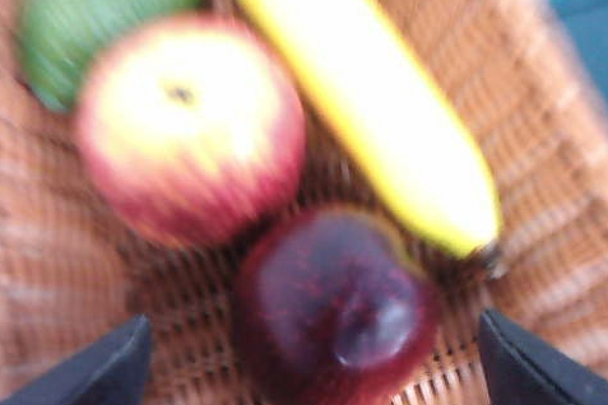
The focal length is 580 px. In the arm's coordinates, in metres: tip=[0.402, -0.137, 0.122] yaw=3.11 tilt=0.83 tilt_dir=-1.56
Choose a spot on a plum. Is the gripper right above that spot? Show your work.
Plum: at (333, 324)
Where the gripper would land: (326, 356)
Offset right in the image: about 0.002 m
Offset up in the image: about 0.007 m
Image right, in the arm's axes = (cos(yaw), sin(yaw)) = (cos(3.11), sin(3.11)) = (-1.000, 0.032)
Image up, in the arm's axes = (-sin(yaw), cos(yaw)) = (-0.032, -1.000)
Move = offset right * image right + offset up * image up = 0.002 * (-1.000, 0.032) + 0.007 * (-0.032, -1.000) = (-0.002, -0.007) m
Target = tip + move = (0.402, -0.137) + (-0.002, -0.007) = (0.400, -0.144) m
Distance to move = sqrt((-0.002)^2 + (-0.007)^2) = 0.007 m
Lined up (within 0.02 m)? 0.007 < 0.02, so yes
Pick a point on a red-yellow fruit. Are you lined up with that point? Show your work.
Red-yellow fruit: at (190, 126)
Where the gripper would land: (326, 356)
Offset right in the image: about -0.037 m
Offset up in the image: about 0.060 m
Image right, in the arm's axes = (cos(yaw), sin(yaw)) = (cos(3.11), sin(3.11)) = (-1.000, 0.032)
Image up, in the arm's axes = (-sin(yaw), cos(yaw)) = (-0.032, -1.000)
Move = offset right * image right + offset up * image up = -0.037 * (-1.000, 0.032) + 0.060 * (-0.032, -1.000) = (0.035, -0.061) m
Target = tip + move = (0.402, -0.137) + (0.035, -0.061) = (0.437, -0.198) m
Distance to move = sqrt(0.035^2 + (-0.061)^2) = 0.070 m
Lined up (within 0.02 m)? 0.070 >= 0.02, so no
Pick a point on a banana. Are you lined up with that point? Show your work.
Banana: at (333, 50)
Where the gripper would land: (326, 356)
Offset right in the image: about 0.004 m
Offset up in the image: about 0.102 m
Image right, in the arm's axes = (cos(yaw), sin(yaw)) = (cos(3.11), sin(3.11)) = (-1.000, 0.032)
Image up, in the arm's axes = (-sin(yaw), cos(yaw)) = (-0.032, -1.000)
Move = offset right * image right + offset up * image up = 0.004 * (-1.000, 0.032) + 0.102 * (-0.032, -1.000) = (-0.007, -0.102) m
Target = tip + move = (0.402, -0.137) + (-0.007, -0.102) = (0.395, -0.239) m
Distance to move = sqrt((-0.007)^2 + (-0.102)^2) = 0.102 m
Lined up (within 0.02 m)? 0.102 >= 0.02, so no
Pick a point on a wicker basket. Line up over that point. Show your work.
Wicker basket: at (562, 266)
Where the gripper would land: (326, 356)
Offset right in the image: about 0.074 m
Offset up in the image: about 0.032 m
Image right, in the arm's axes = (cos(yaw), sin(yaw)) = (cos(3.11), sin(3.11)) = (-1.000, 0.032)
Image up, in the arm's axes = (-sin(yaw), cos(yaw)) = (-0.032, -1.000)
Move = offset right * image right + offset up * image up = 0.074 * (-1.000, 0.032) + 0.032 * (-0.032, -1.000) = (-0.075, -0.030) m
Target = tip + move = (0.402, -0.137) + (-0.075, -0.030) = (0.327, -0.167) m
Distance to move = sqrt((-0.075)^2 + (-0.030)^2) = 0.081 m
Lined up to begin with (within 0.02 m)? 0.081 >= 0.02, so no
